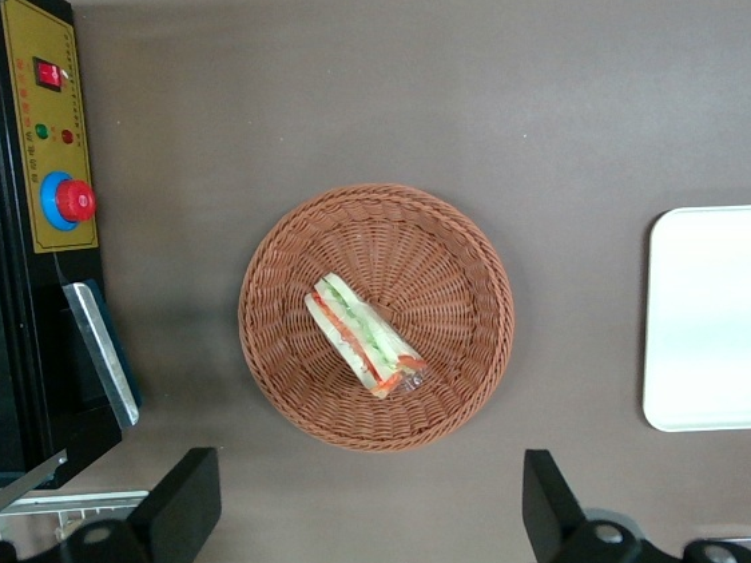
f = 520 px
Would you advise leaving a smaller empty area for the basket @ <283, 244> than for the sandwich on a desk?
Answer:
No
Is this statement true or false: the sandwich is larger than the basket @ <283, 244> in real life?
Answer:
False
